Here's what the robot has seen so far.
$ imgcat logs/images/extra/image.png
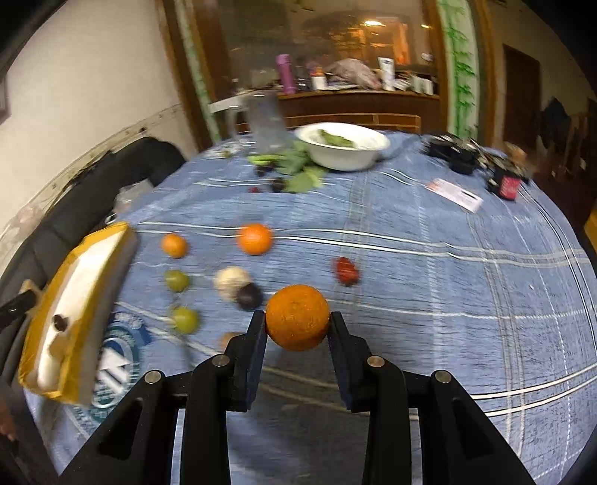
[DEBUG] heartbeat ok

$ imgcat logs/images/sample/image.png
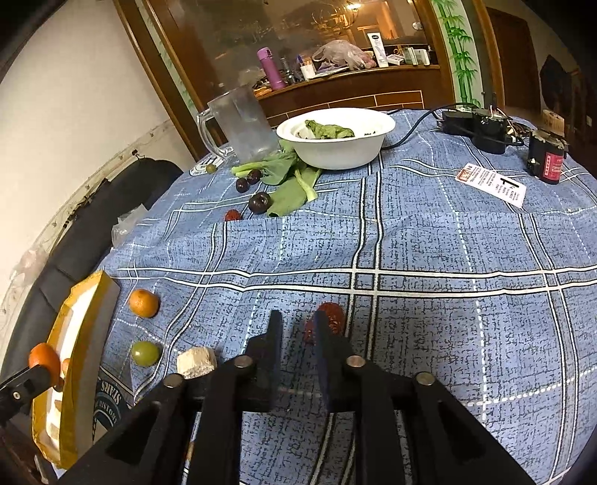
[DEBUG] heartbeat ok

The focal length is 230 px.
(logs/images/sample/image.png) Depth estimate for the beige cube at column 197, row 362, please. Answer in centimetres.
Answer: Approx. 12.7 centimetres.
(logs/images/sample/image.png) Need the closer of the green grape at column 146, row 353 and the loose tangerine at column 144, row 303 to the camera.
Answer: The green grape.
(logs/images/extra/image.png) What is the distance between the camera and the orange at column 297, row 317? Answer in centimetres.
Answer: Approx. 10.4 centimetres.
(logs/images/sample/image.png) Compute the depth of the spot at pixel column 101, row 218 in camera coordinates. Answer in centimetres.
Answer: Approx. 81.5 centimetres.
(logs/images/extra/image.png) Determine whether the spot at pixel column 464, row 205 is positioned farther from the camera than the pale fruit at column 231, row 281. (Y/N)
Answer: Y.
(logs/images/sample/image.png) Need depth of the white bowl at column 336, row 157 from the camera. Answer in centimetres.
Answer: Approx. 23.6 centimetres.
